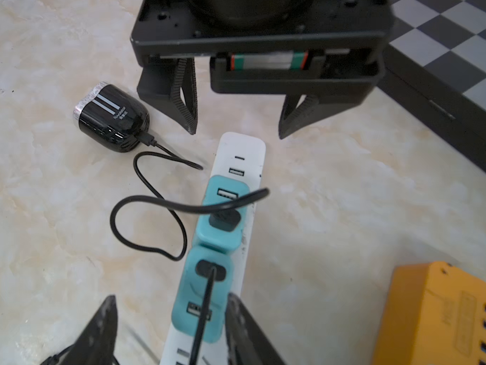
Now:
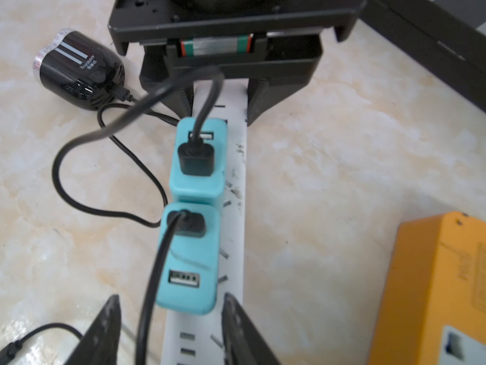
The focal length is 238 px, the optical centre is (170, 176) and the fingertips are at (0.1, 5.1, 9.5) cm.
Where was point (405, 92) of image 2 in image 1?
[401, 143]
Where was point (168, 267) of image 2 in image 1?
[188, 300]
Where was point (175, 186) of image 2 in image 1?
[201, 233]
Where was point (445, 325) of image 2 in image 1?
out of view
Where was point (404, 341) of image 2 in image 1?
out of view
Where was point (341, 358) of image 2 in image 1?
out of view
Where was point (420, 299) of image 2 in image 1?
[408, 339]
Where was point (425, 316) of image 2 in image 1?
[411, 355]
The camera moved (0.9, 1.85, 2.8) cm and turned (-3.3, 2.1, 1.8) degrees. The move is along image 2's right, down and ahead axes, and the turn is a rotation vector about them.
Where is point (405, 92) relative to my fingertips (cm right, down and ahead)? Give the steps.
Match in image 1: (401, 143)
Lens distortion: small, but non-square pixels can throw off triangulation
Depth by eye ≈ 20.7 cm
Right of the camera ≈ 20.5 cm
Down from the camera ≈ -6.9 cm
Offset = (right, down, depth) − fingertips = (20.5, -6.9, 20.7) − (0.1, 5.1, 9.5) = (20.4, -12.0, 11.2) cm
Would closing now pinch that exact spot? no
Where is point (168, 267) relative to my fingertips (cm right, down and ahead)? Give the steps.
Match in image 1: (188, 300)
Lens distortion: small, but non-square pixels can throw off triangulation
Depth by eye ≈ 10.4 cm
Right of the camera ≈ -0.1 cm
Down from the camera ≈ 3.7 cm
Offset = (right, down, depth) − fingertips = (-0.1, 3.7, 10.4) − (0.1, 5.1, 9.5) = (-0.2, -1.4, 0.9) cm
Would closing now pinch that exact spot? maybe
